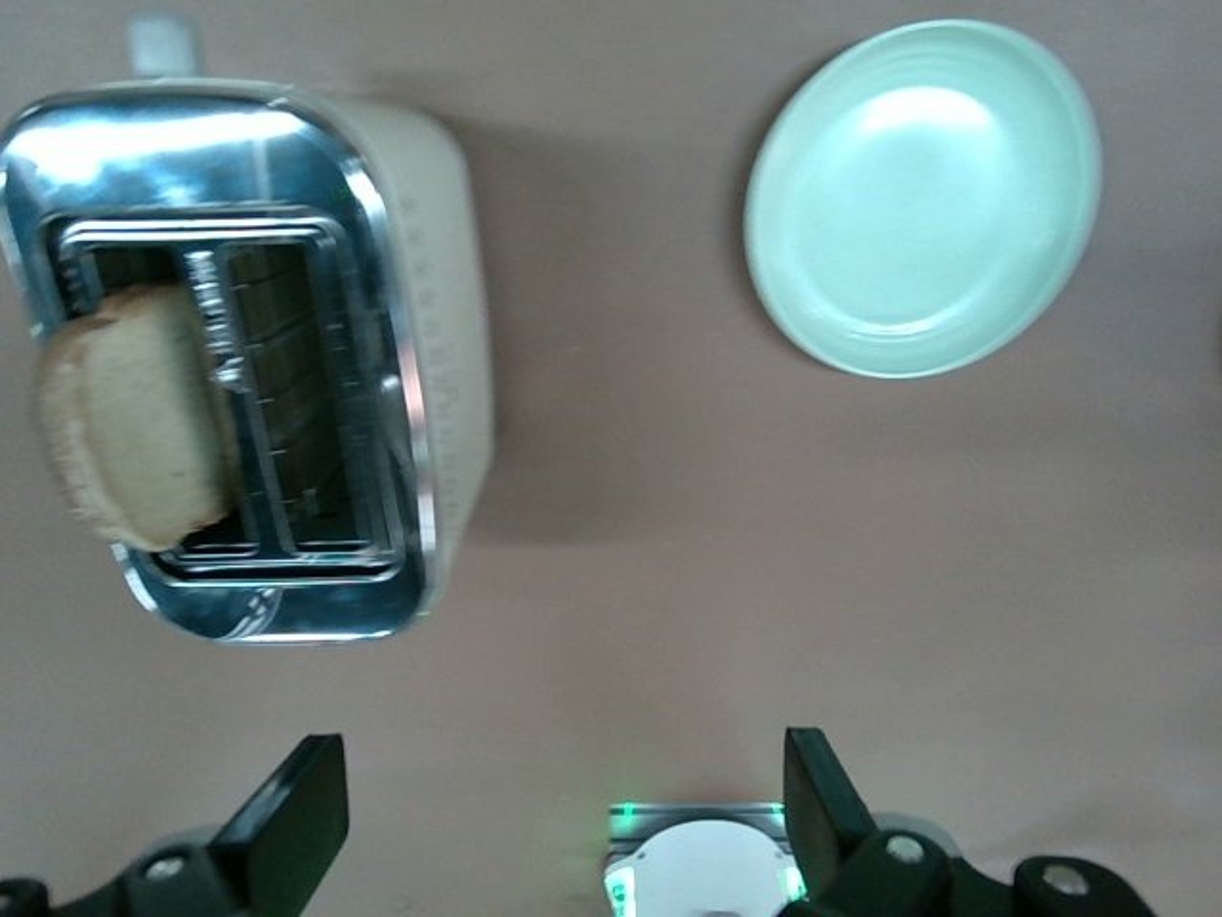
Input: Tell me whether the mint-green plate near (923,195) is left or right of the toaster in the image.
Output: Right.
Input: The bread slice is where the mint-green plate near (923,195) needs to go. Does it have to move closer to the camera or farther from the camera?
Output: Closer.
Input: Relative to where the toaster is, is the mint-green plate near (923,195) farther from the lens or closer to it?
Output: Farther.
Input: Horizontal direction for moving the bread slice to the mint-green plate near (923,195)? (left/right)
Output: Right.
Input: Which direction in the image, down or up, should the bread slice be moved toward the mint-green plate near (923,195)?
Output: Up.
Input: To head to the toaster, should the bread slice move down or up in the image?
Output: Up.
